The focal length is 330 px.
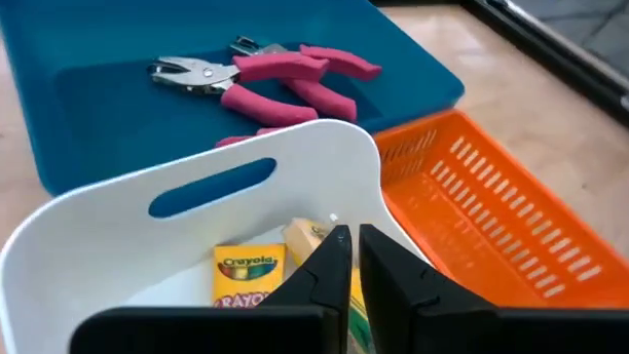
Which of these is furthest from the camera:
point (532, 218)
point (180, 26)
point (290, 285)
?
point (180, 26)

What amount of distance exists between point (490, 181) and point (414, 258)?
182 mm

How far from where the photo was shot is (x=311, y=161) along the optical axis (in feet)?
0.540

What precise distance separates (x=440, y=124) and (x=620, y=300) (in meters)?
0.145

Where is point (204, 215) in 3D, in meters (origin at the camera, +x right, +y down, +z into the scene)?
(-0.050, 0.018, 0.152)

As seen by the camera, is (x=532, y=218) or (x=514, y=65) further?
(x=514, y=65)

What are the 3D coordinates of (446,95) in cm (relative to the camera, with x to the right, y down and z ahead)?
(10.1, -6.2, 25.2)

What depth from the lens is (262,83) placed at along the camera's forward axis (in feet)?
0.923

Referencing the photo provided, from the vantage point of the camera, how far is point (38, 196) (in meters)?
0.182

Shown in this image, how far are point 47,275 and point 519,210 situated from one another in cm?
25.1

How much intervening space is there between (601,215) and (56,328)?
0.397 m

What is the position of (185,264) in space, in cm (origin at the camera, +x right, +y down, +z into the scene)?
(-6.4, 4.3, 16.6)

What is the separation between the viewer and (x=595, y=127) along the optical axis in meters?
0.414

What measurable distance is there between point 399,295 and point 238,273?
0.110 m

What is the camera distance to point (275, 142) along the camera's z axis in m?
0.146

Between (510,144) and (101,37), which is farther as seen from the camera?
(510,144)

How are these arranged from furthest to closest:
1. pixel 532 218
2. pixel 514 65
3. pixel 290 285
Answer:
pixel 514 65 → pixel 532 218 → pixel 290 285

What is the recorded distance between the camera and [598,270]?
0.195m

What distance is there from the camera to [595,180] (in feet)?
1.099

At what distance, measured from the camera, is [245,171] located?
0.155 metres

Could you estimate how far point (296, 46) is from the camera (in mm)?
346

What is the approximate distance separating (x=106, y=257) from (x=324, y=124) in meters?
0.104

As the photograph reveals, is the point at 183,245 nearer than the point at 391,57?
Yes
